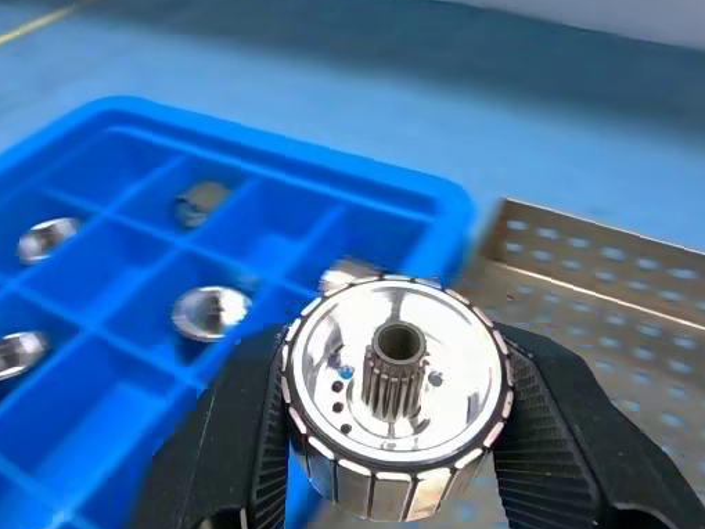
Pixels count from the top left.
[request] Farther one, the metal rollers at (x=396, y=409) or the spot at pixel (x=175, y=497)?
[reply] The metal rollers at (x=396, y=409).
